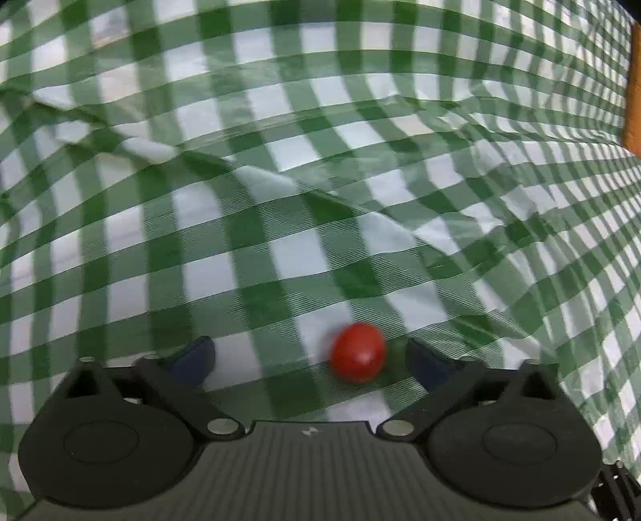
1. If I'm looking through this camera, how far away is the surface at (384, 182)?
22.0 cm
2. distance from camera to the surface at (310, 219)?
19.8 cm
3. How much distance separates the camera from the surface at (534, 118)?
30.6 cm
4. The surface at (476, 393) — depth?
7.7 cm
5. How much is the distance from the surface at (476, 393) to the surface at (534, 118)?
44.3 cm
6. Estimate how far from the lens the surface at (185, 100) is.
20.2 cm
7. Depth reading at the surface at (536, 97)?
29.3 cm
